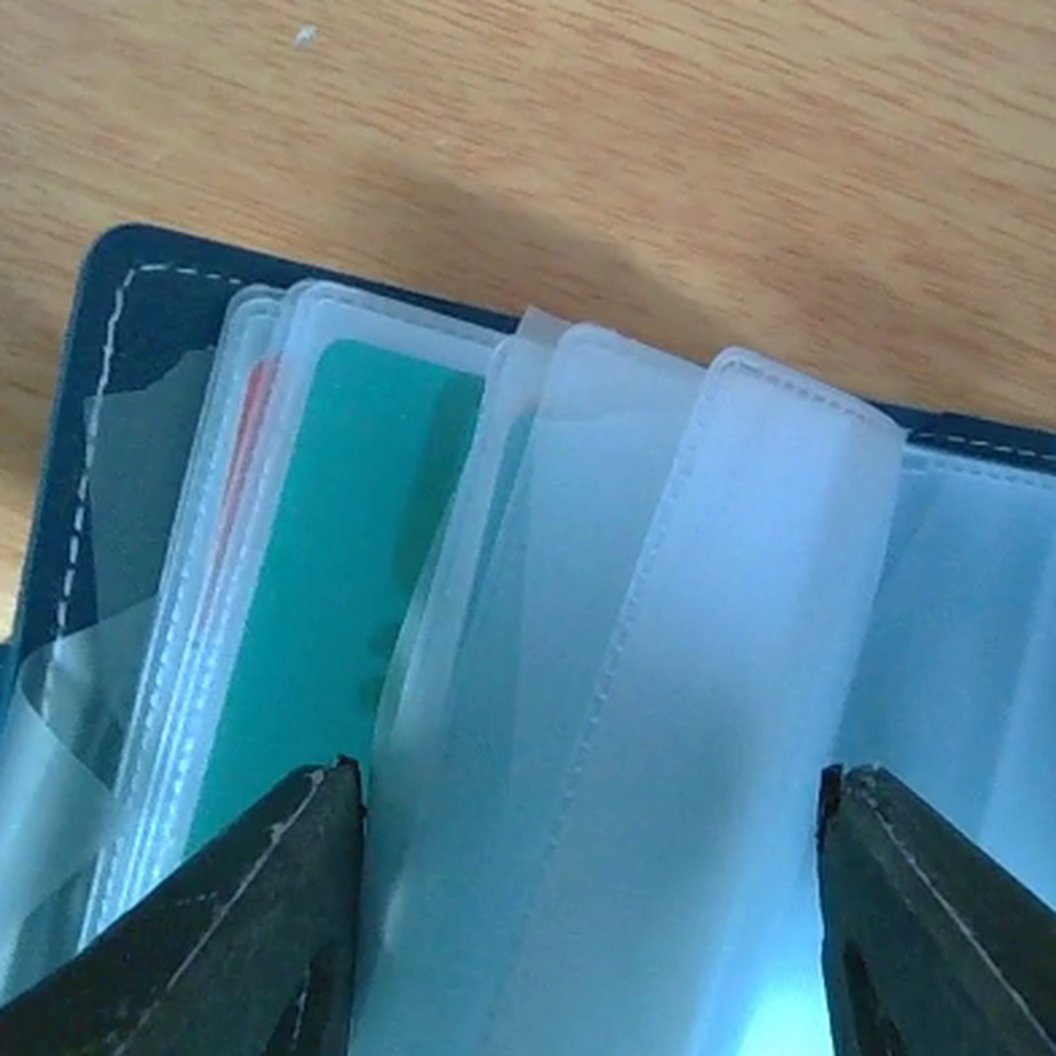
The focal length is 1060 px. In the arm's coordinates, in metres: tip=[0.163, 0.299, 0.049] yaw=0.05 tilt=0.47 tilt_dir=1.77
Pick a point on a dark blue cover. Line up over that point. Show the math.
Dark blue cover: pixel (95, 418)
Spot straight below the gripper: (591, 825)
Gap right in the image ≈ -0.045 m
Gap up in the image ≈ 0.036 m
Image right, in the arm's axes = (cos(yaw), sin(yaw)) = (cos(0.05), sin(0.05)) = (0.999, 0.050)
Image up, in the arm's axes = (-sin(yaw), cos(yaw)) = (-0.050, 0.999)
Move = gap right × image right + gap up × image up = -0.045 × (0.999, 0.050) + 0.036 × (-0.050, 0.999) = (-0.047, 0.034) m
New position = tip + move = (0.163, 0.299) + (-0.047, 0.034) = (0.116, 0.333) m
Length of the move = √((-0.047)² + 0.034²) = 0.058 m
Lined up already (within 0.02 m)? 0.058 ≥ 0.02, so no
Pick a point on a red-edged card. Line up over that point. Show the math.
Red-edged card: pixel (249, 418)
Spot straight below the gripper: (591, 825)
Gap right in the image ≈ -0.031 m
Gap up in the image ≈ 0.037 m
Image right, in the arm's axes = (cos(yaw), sin(yaw)) = (cos(0.05), sin(0.05)) = (0.999, 0.050)
Image up, in the arm's axes = (-sin(yaw), cos(yaw)) = (-0.050, 0.999)
Move = gap right × image right + gap up × image up = -0.031 × (0.999, 0.050) + 0.037 × (-0.050, 0.999) = (-0.033, 0.035) m
New position = tip + move = (0.163, 0.299) + (-0.033, 0.035) = (0.130, 0.334) m
Length of the move = √((-0.033)² + 0.035²) = 0.048 m
Lined up already (within 0.02 m)? 0.048 ≥ 0.02, so no
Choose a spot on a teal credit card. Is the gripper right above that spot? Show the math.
Teal credit card: pixel (338, 569)
Spot straight below the gripper: (591, 825)
Gap right in the image ≈ -0.023 m
Gap up in the image ≈ 0.023 m
Image right, in the arm's axes = (cos(yaw), sin(yaw)) = (cos(0.05), sin(0.05)) = (0.999, 0.050)
Image up, in the arm's axes = (-sin(yaw), cos(yaw)) = (-0.050, 0.999)
Move = gap right × image right + gap up × image up = -0.023 × (0.999, 0.050) + 0.023 × (-0.050, 0.999) = (-0.024, 0.022) m
New position = tip + move = (0.163, 0.299) + (-0.024, 0.022) = (0.139, 0.321) m
Length of the move = √((-0.024)² + 0.022²) = 0.033 m
Lined up (within 0.02 m)? 0.033 ≥ 0.02, so no
